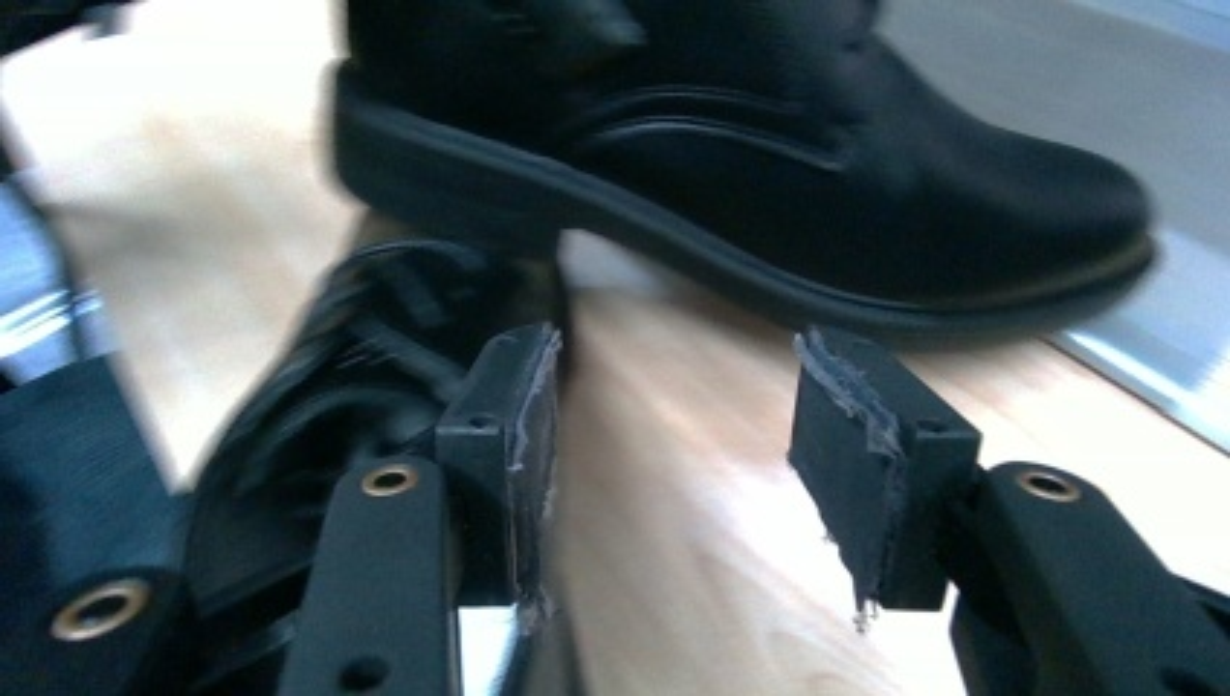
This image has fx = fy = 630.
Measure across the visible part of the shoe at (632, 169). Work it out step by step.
True size ~ 26.4 cm
Edge pixels: (337, 169), (1121, 169)
Apparent size = 1121 - 337 = 784 px
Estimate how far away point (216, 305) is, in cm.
28.9
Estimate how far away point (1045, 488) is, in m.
0.070
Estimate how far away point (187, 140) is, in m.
0.361
